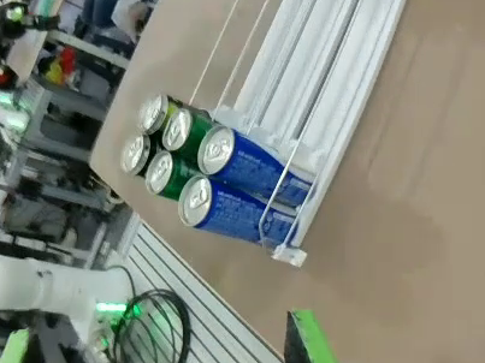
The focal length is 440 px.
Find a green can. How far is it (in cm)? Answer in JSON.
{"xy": [187, 129], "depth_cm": 47.1}
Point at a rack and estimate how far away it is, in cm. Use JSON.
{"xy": [299, 102], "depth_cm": 52.7}
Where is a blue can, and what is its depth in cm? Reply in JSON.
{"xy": [229, 156], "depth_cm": 40.1}
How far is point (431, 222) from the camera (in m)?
0.36
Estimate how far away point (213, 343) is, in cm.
77.2
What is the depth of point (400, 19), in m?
0.43
